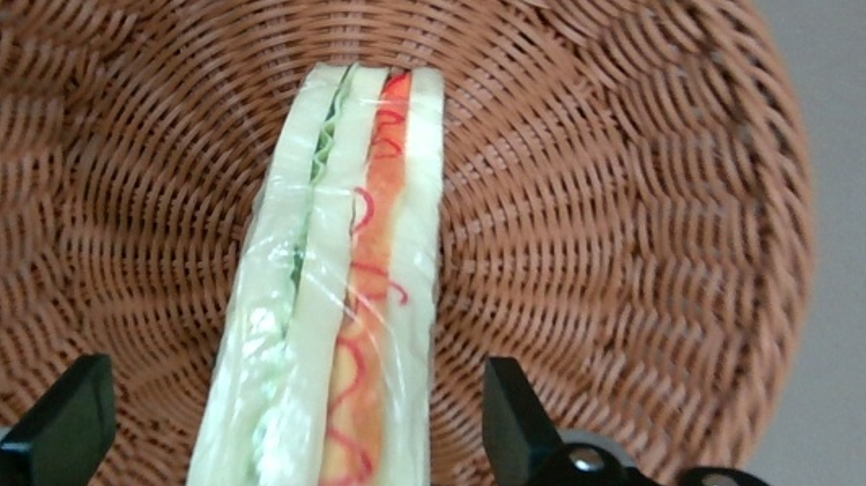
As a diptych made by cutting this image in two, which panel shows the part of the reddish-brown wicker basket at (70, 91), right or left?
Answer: Left.
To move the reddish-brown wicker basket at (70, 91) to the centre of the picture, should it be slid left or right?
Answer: Right.
